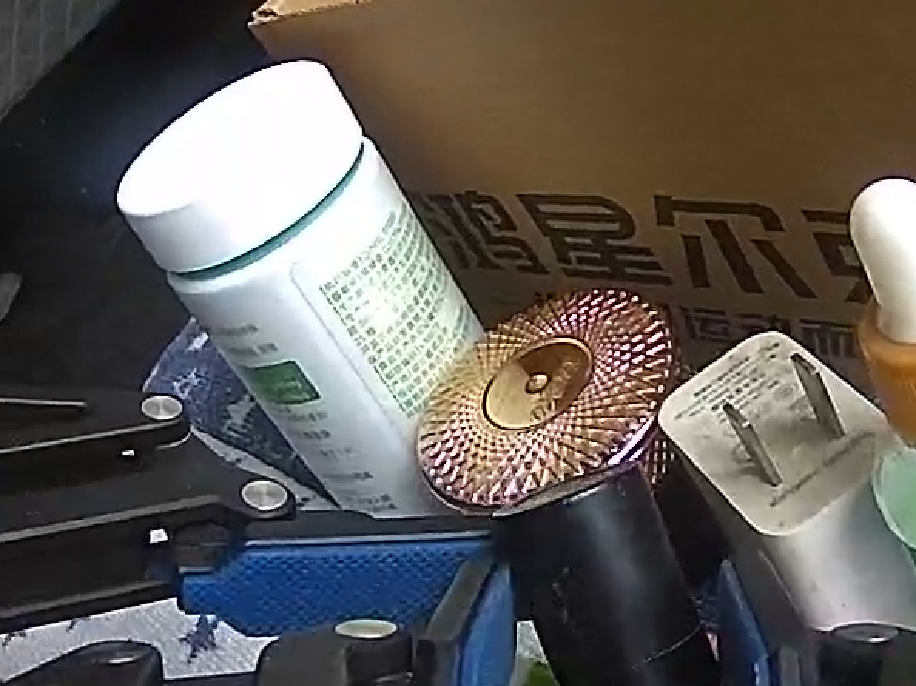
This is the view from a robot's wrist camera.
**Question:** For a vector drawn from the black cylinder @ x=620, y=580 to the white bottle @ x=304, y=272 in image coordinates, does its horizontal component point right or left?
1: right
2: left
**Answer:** 2

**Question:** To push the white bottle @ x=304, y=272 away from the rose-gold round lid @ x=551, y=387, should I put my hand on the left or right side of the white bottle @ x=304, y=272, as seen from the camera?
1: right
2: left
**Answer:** 1

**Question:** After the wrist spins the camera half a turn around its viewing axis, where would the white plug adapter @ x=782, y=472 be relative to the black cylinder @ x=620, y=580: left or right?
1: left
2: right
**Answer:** 1

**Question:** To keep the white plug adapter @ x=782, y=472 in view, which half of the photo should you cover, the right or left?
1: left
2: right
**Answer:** 1

